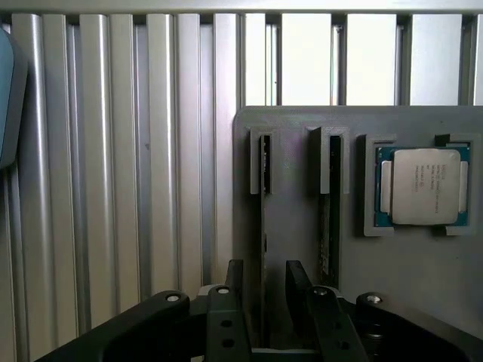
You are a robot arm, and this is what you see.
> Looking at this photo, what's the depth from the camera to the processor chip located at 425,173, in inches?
6.4 in or so.
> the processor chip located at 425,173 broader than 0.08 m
No.
